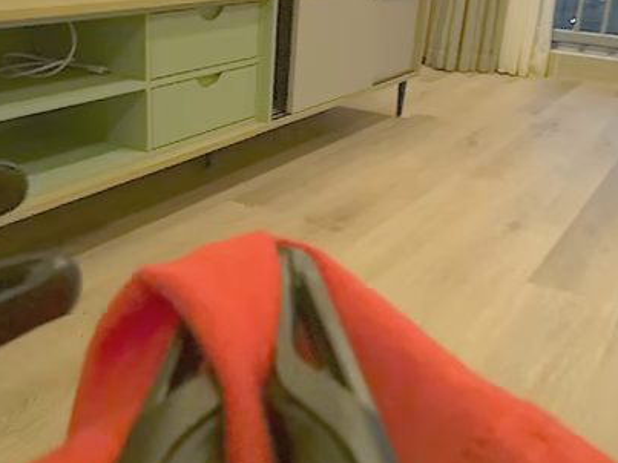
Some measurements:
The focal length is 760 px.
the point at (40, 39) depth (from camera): 1.58m
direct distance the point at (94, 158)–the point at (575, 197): 1.31m
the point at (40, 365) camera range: 1.18m
